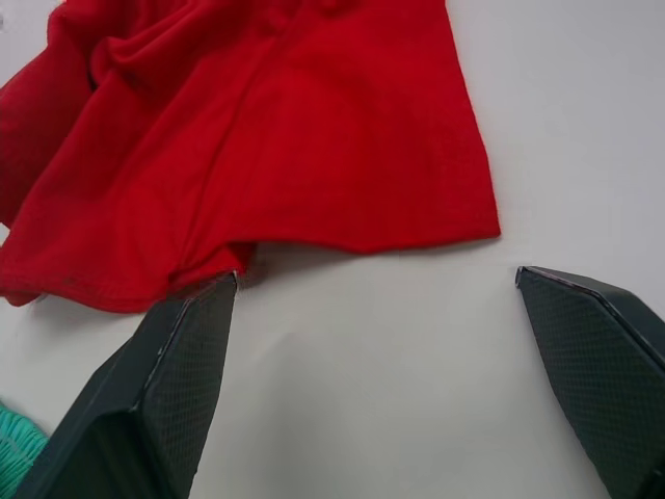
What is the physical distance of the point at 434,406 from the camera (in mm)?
95

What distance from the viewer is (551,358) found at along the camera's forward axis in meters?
0.086

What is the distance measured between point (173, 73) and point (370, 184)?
10.7 cm

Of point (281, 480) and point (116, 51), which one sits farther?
point (116, 51)

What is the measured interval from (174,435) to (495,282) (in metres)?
0.079

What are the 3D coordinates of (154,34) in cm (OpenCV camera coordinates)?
(-7.6, -9.1, 17.4)

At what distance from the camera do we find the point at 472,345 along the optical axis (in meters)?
0.098

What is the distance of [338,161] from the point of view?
12.1cm

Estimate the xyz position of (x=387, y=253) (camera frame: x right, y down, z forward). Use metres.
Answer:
(0.015, 0.001, 0.116)

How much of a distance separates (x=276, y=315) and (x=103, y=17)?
0.159 meters

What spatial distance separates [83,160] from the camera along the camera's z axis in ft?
0.495

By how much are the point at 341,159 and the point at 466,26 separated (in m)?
0.067

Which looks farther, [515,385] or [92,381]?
[515,385]

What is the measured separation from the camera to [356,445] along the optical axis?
97 mm

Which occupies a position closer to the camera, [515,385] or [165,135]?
[515,385]

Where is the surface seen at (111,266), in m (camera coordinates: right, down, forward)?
(-0.073, 0.006, 0.135)

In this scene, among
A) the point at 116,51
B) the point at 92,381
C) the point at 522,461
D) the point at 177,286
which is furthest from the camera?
the point at 116,51

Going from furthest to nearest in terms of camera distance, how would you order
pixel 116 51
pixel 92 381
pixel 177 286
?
pixel 116 51 > pixel 177 286 > pixel 92 381

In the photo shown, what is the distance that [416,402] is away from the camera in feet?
0.317

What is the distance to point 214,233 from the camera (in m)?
0.127

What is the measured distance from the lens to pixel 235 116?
153 millimetres
